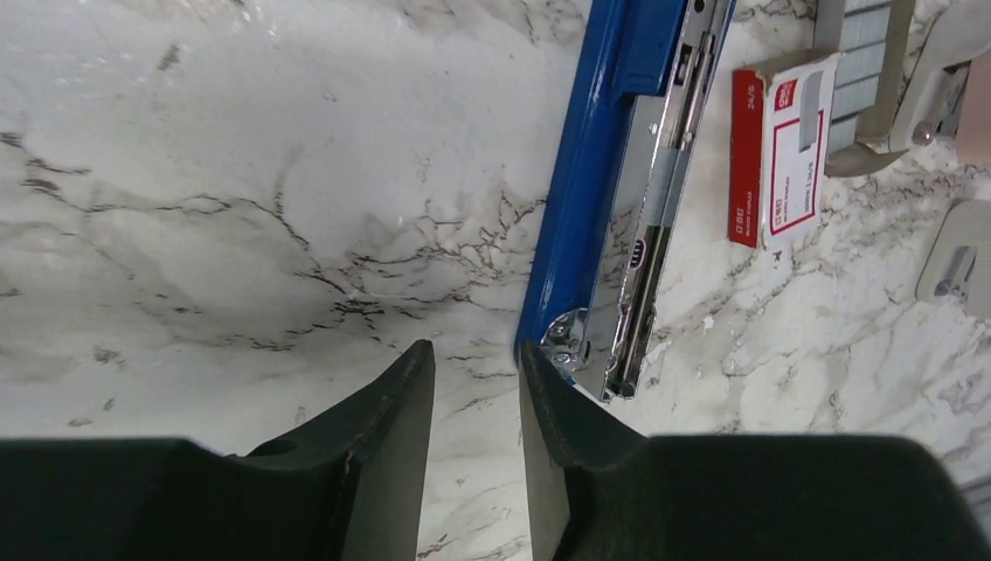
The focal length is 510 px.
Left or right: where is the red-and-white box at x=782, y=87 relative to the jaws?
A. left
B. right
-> B
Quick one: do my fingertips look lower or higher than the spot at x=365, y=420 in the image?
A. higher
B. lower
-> A
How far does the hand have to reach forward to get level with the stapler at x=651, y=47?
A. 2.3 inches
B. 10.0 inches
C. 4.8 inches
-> A
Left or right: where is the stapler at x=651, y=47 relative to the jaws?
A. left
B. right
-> B
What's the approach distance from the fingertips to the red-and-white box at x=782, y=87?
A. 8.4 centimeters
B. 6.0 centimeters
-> A
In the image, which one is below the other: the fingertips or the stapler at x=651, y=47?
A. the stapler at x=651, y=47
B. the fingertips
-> B
